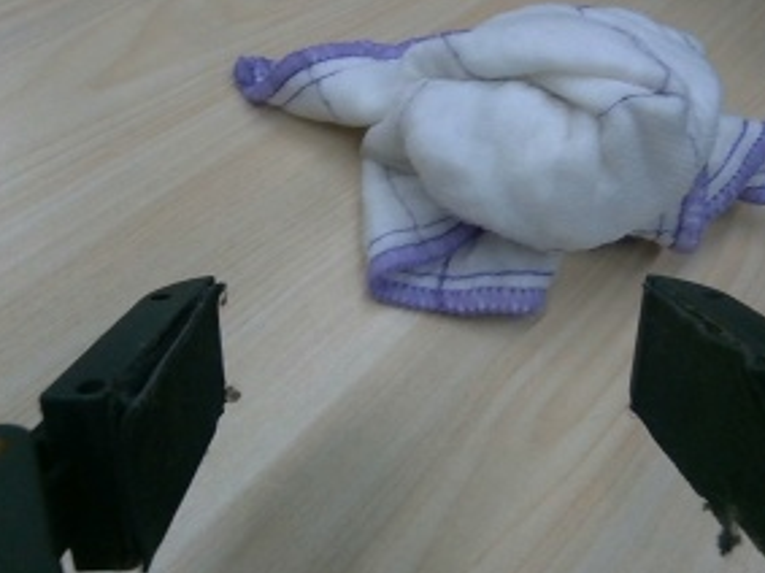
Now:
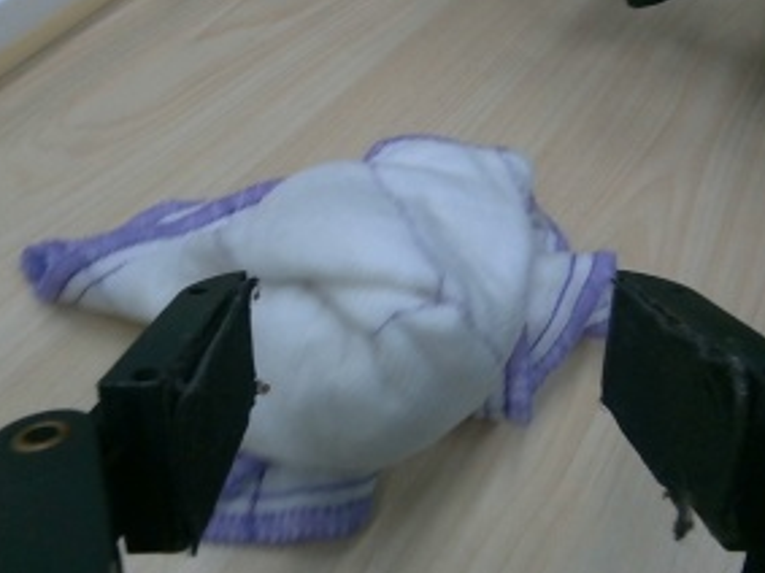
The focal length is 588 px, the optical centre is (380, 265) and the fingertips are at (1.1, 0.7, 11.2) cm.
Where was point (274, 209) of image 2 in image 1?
[496, 25]
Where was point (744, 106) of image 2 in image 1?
out of view
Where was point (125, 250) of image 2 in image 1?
[341, 59]
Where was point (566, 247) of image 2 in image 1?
[735, 115]
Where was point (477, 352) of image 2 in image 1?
[684, 148]
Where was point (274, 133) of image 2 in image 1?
[451, 5]
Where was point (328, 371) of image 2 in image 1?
[554, 145]
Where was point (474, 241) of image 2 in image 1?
[679, 70]
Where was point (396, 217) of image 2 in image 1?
[620, 34]
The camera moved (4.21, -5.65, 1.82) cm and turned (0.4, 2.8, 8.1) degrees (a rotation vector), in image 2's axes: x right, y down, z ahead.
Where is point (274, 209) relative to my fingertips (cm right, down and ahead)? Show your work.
Match in image 1: (496, 25)
Lens distortion: small
Corrected for the turn = (496, 25) rotated by (-0.4, -2.8, -8.1) degrees = (432, 20)
Disparity in y = 20 − 209 = -189 px
Pixels from centre = 20 − 265 = -245 px
Depth = (focal length × move down − pixels from centre × move ahead) ÷ disparity = (588 × (-5.65) − (-245) × 1.82) ÷ (-189) = (-3322.2 − (-445.9)) ÷ (-189) = -2876.3 ÷ (-189) = 15.2 cm
Right of the camera = (x − centre x) × depth ÷ focal length = (274 − 380) × 15.2 ÷ 588 = -2.7 cm
Down from the camera = (y − centre y) × depth ÷ focal length = (209 − 265) × 15.2 ÷ 588 = -1.4 cm
Offset = (right, down, depth) − fingertips = (-2.7, -1.4, 15.2) − (1.1, 0.7, 11.2) = (-3.8, -2.1, 4.0) cm
Would the fingertips close on that exact spot? no
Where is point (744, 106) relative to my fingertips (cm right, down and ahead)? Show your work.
Match in image 1: out of view, so can't triangulate
Estimated depth ≈ 26.0 cm
Right of the camera ≈ 16.3 cm
Down from the camera ≈ -7.1 cm
Offset = (right, down, depth) − fingertips = (16.3, -7.1, 26.0) − (1.1, 0.7, 11.2) = (15.2, -7.8, 14.8) cm
Would the fingertips close on that exact spot? no
